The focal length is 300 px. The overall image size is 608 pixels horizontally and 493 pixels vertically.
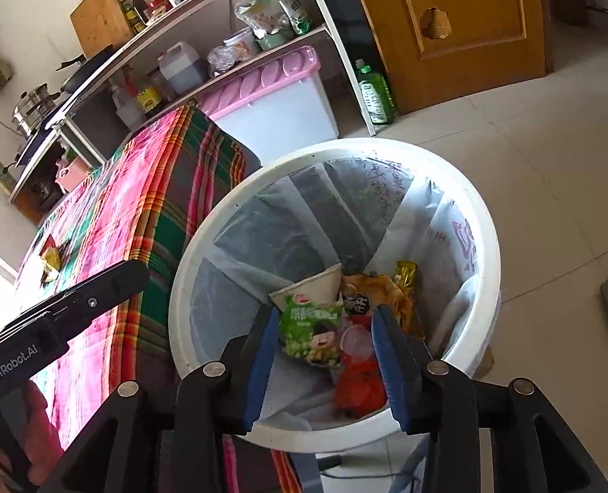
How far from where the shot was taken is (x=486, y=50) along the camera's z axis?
0.774 meters

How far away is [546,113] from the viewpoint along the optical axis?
73.2 centimetres

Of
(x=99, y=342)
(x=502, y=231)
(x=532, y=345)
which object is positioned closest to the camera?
(x=99, y=342)

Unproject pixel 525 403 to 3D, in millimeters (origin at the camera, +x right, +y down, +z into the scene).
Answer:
(58, 43, 54)

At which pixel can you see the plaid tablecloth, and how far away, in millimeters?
(142, 210), 261 millimeters

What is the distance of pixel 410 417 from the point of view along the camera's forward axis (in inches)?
2.49

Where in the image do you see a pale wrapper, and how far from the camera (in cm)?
[310, 289], 31.2 cm

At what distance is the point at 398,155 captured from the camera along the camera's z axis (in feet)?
0.723

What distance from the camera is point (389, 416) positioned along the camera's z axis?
0.118 meters

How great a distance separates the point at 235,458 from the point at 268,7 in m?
1.221

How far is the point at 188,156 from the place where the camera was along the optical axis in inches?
14.70

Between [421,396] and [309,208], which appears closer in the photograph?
[421,396]

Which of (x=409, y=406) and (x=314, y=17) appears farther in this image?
(x=314, y=17)

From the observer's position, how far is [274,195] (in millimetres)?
286

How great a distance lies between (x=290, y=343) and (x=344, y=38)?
3.369ft

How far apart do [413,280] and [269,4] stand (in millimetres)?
1096

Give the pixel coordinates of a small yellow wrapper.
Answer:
[50, 259]

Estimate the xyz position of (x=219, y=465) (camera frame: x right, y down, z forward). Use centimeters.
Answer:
(-1.9, 4.7, 4.9)

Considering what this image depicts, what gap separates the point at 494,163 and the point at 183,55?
1204 millimetres

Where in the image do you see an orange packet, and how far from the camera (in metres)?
[375,296], 0.308 metres

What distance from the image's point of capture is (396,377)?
0.079 m

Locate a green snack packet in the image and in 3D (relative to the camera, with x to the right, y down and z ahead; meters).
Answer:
(313, 332), at (0.008, 0.081, 0.271)
